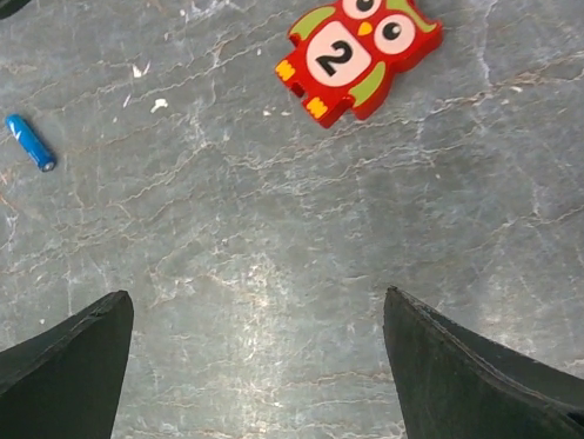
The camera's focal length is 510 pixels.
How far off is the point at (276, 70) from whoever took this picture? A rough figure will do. About 10 inches.
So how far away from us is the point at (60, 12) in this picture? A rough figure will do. It's roughly 12 inches from the lens.
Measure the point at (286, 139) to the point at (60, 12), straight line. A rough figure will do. Around 7 inches.
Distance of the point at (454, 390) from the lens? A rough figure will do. Maybe 4 inches.
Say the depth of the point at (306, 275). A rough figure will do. Looks like 10 inches.
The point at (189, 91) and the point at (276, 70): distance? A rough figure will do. Approximately 2 inches.
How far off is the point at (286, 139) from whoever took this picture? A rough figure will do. Somewhere near 11 inches.
